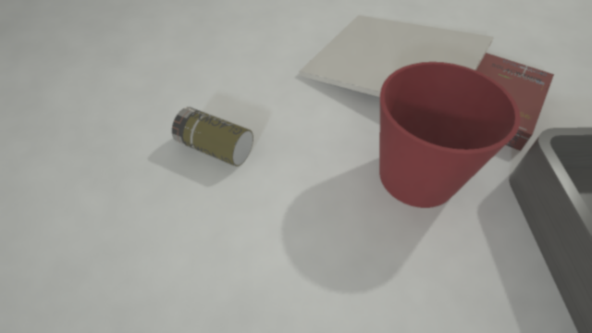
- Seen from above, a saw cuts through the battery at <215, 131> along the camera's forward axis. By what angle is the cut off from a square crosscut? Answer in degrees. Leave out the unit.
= 27
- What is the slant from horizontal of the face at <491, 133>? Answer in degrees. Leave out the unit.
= 80
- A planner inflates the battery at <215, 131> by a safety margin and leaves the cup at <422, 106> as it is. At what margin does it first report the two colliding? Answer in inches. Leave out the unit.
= 4.1
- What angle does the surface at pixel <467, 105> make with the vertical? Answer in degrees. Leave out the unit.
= 10
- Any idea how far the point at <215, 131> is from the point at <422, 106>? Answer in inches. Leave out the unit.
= 6.6
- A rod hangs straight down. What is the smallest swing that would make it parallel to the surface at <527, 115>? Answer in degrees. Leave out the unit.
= 90
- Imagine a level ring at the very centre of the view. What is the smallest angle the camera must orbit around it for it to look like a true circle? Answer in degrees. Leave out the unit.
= 39
